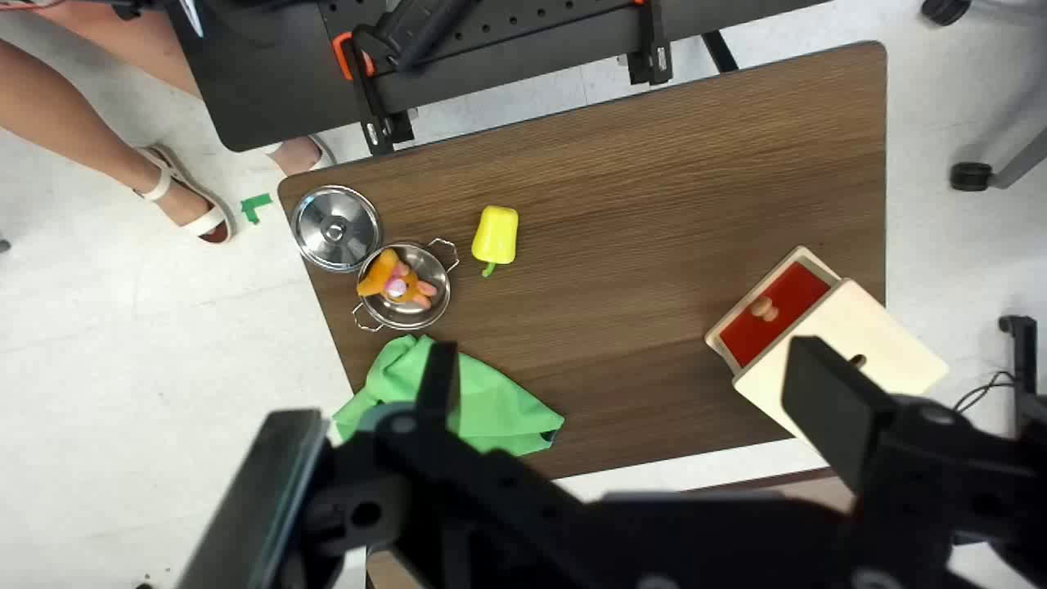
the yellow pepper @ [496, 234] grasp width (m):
0.045
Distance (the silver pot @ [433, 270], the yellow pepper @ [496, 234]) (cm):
10.1
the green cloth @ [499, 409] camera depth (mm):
707
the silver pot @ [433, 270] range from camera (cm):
65.9
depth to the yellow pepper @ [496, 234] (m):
0.597
